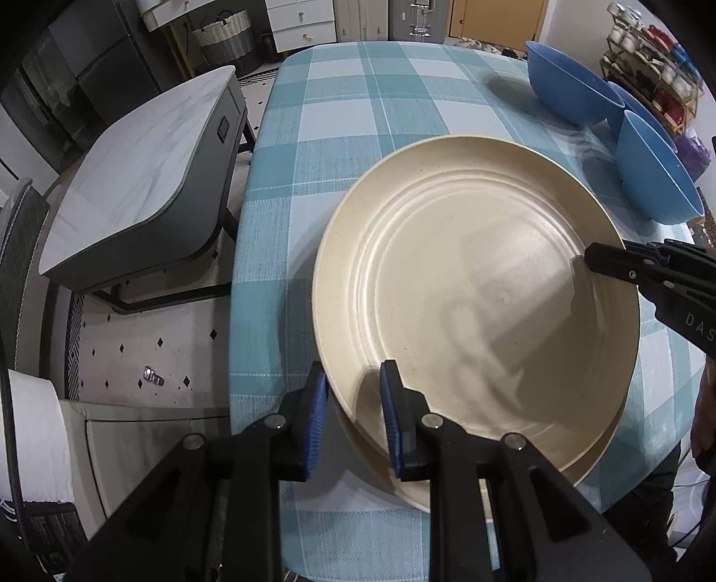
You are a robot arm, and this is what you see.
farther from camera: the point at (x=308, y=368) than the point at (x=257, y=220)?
No.

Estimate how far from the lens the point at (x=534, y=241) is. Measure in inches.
Approximately 5.8 inches.

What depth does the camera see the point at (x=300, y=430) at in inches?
Approximately 2.9 inches.

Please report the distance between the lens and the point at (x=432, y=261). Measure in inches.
Approximately 5.8 inches.

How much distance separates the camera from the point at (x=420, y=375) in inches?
Approximately 5.1 inches.

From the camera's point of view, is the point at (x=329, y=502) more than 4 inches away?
Yes.

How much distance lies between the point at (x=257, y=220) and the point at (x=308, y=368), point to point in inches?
Approximately 4.6 inches.

